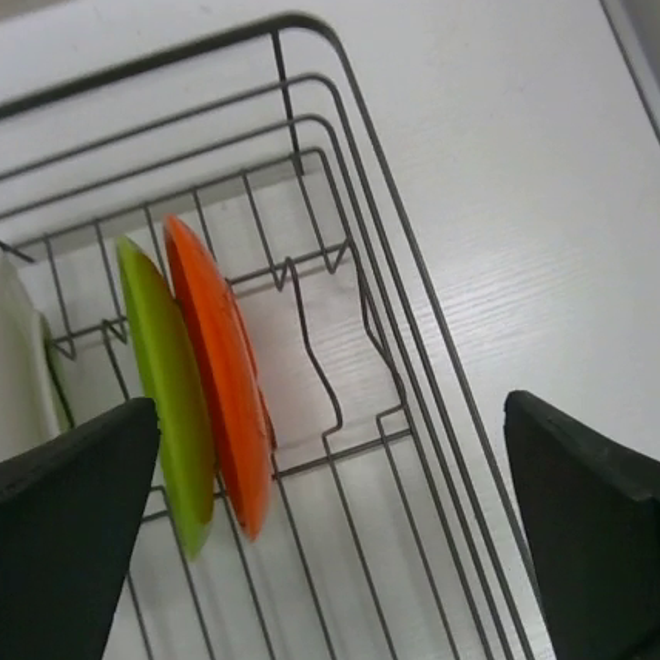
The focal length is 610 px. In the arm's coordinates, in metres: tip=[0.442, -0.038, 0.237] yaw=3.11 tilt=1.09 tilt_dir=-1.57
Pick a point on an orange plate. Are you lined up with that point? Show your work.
Orange plate: at (241, 420)
Where the gripper would land if it went straight down: (363, 439)
Error right in the image ~ -0.037 m
Error up in the image ~ 0.002 m
Image right, in the arm's axes = (cos(yaw), sin(yaw)) = (cos(3.11), sin(3.11)) = (-1.000, 0.032)
Image up, in the arm's axes = (-sin(yaw), cos(yaw)) = (-0.032, -1.000)
Move = error right * image right + error up * image up = -0.037 * (-1.000, 0.032) + 0.002 * (-0.032, -1.000) = (0.037, -0.003) m
Goal = tip + move = (0.442, -0.038) + (0.037, -0.003) = (0.479, -0.041) m
Distance to move = sqrt(0.037**2 + (-0.003)**2) = 0.037 m
Lined up (within 0.02 m)? 0.037 >= 0.02, so no
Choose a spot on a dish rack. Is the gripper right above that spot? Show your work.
Dish rack: at (384, 579)
Where the gripper would land if it went straight down: (363, 439)
Error right in the image ~ 0.011 m
Error up in the image ~ -0.076 m
Image right, in the arm's axes = (cos(yaw), sin(yaw)) = (cos(3.11), sin(3.11)) = (-1.000, 0.032)
Image up, in the arm's axes = (-sin(yaw), cos(yaw)) = (-0.032, -1.000)
Move = error right * image right + error up * image up = 0.011 * (-1.000, 0.032) + (-0.076) * (-0.032, -1.000) = (-0.009, 0.076) m
Goal = tip + move = (0.442, -0.038) + (-0.009, 0.076) = (0.433, 0.038) m
Distance to move = sqrt((-0.009)**2 + 0.076**2) = 0.077 m
Lined up (within 0.02 m)? 0.077 >= 0.02, so no
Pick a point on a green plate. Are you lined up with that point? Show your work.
Green plate: at (165, 355)
Where the gripper would land if it went straight down: (363, 439)
Error right in the image ~ -0.065 m
Error up in the image ~ 0.025 m
Image right, in the arm's axes = (cos(yaw), sin(yaw)) = (cos(3.11), sin(3.11)) = (-1.000, 0.032)
Image up, in the arm's axes = (-sin(yaw), cos(yaw)) = (-0.032, -1.000)
Move = error right * image right + error up * image up = -0.065 * (-1.000, 0.032) + 0.025 * (-0.032, -1.000) = (0.064, -0.027) m
Goal = tip + move = (0.442, -0.038) + (0.064, -0.027) = (0.506, -0.065) m
Distance to move = sqrt(0.064**2 + (-0.027)**2) = 0.069 m
Lined up (within 0.02 m)? 0.069 >= 0.02, so no
